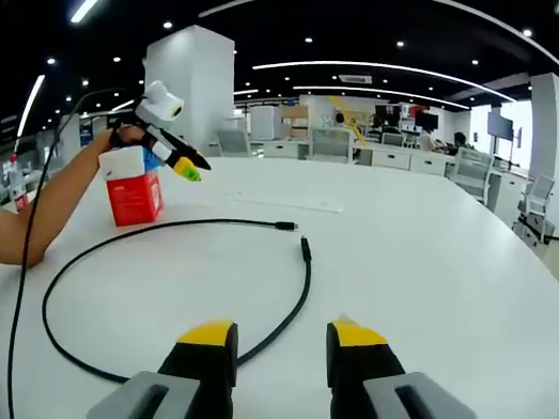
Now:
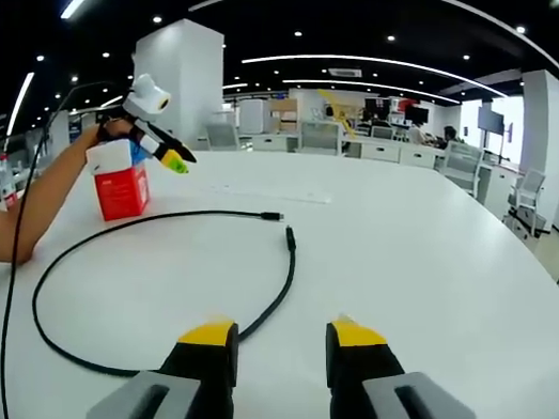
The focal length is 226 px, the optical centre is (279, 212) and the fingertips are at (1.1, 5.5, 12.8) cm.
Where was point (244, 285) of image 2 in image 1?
[258, 297]
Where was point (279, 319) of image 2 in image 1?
[293, 332]
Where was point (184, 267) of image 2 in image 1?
[197, 277]
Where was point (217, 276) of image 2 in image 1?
[231, 286]
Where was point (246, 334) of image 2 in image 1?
[258, 348]
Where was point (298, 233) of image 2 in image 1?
[313, 243]
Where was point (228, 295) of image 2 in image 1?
[242, 307]
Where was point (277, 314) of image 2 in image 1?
[291, 328]
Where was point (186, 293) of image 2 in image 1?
[199, 303]
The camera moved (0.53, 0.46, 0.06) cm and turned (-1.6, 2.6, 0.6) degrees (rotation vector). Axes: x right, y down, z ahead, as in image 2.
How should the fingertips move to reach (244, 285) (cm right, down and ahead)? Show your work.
Match in image 1: (258, 297)
Lens distortion: small
Without the rotation = (258, 297) rotated by (1.6, -2.6, -0.6) degrees = (249, 291)
Shift in y = 291 − 285 = 6 px, too small to triangulate
Estimated depth ≈ 21.4 cm
Right of the camera ≈ -3.5 cm
Down from the camera ≈ 7.3 cm
Offset = (right, down, depth) − fingertips = (-3.5, 7.3, 21.4) − (1.1, 5.5, 12.8) = (-4.6, 1.8, 8.6) cm
Would closing now pinch that exact spot? no
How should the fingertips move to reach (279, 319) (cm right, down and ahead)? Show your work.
Match in image 1: (293, 332)
Lens distortion: too large to triangulate
Estimated depth ≈ 17.6 cm
Right of the camera ≈ 0.0 cm
Down from the camera ≈ 9.0 cm
Offset = (right, down, depth) − fingertips = (0.0, 9.0, 17.6) − (1.1, 5.5, 12.8) = (-1.1, 3.5, 4.8) cm
Would closing now pinch that exact spot? no
